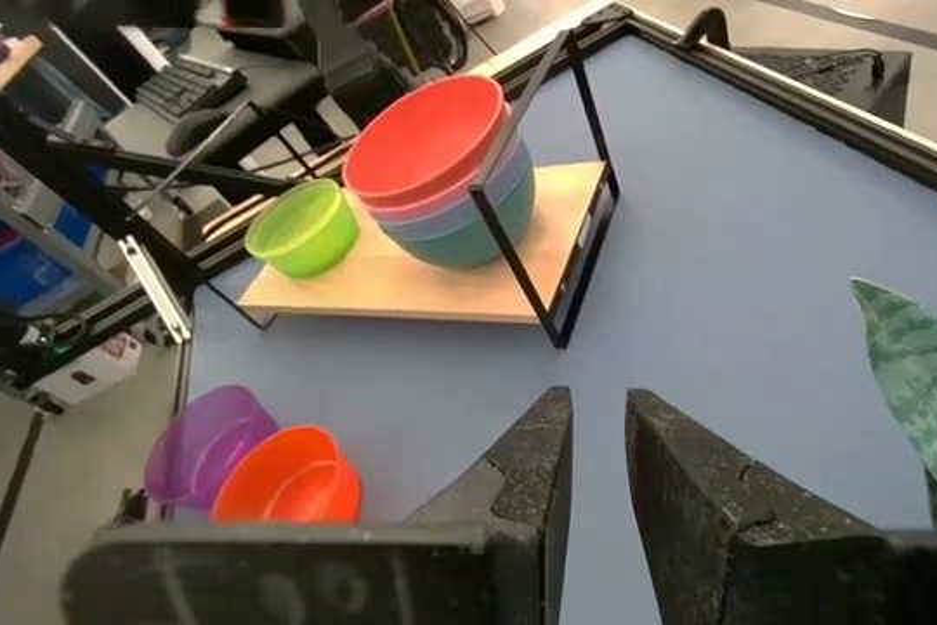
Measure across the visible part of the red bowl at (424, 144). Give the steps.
Physical size: about 14.2 cm
Edge pixels: (353, 192), (500, 90)
Size in the image = sqrt((500 - 353)^2 + (192 - 90)^2) = 179 px
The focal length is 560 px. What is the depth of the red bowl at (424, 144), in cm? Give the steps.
Distance from the camera = focal length * physical size / size in the image = 560 * 14.2 / 179 = 44.4 cm
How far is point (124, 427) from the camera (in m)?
2.161
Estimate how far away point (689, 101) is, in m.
0.634
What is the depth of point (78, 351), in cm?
78.0
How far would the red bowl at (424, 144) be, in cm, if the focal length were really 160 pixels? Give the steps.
Distance from the camera = focal length * physical size / size in the image = 160 * 14.2 / 179 = 12.7 cm
